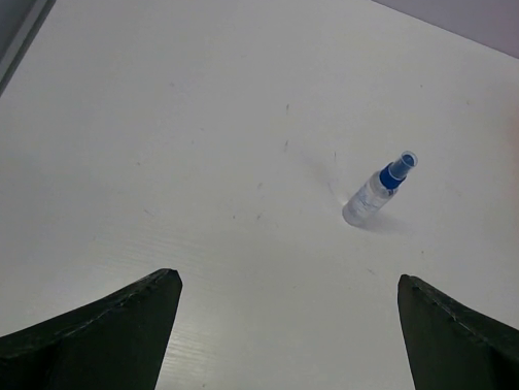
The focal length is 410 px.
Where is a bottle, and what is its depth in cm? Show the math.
Pixel: (381, 186)
Edge pixels: (370, 178), (390, 198)
Size in pixels = sqrt((390 - 370)^2 + (198 - 178)^2) = 28 px
Real size ≈ 2.9 cm
Depth = focal length * real size / size in pixels = 410 * 2.9 / 28 = 42.5 cm
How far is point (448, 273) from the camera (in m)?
0.496
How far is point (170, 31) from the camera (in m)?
0.506
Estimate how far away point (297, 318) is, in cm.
42.2
